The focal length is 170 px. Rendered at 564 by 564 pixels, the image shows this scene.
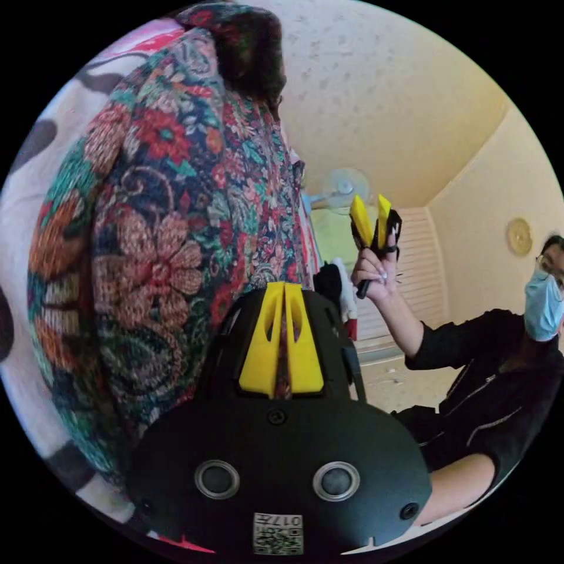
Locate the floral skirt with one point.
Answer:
(175, 223)

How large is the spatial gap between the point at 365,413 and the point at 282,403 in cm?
3.1

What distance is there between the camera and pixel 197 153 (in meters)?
0.122

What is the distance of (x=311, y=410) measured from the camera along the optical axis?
0.047m

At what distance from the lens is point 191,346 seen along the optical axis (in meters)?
0.125

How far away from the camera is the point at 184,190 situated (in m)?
0.115

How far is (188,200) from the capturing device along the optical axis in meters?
0.121

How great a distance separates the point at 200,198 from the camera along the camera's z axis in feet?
0.441

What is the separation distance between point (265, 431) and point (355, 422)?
1.20 inches

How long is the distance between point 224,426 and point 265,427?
14 mm

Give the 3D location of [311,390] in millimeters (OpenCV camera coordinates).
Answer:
(11, 42, 59)

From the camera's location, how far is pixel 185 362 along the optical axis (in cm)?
11.9

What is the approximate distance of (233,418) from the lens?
4.4 cm

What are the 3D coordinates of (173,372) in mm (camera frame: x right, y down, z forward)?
(-89, 68, 104)
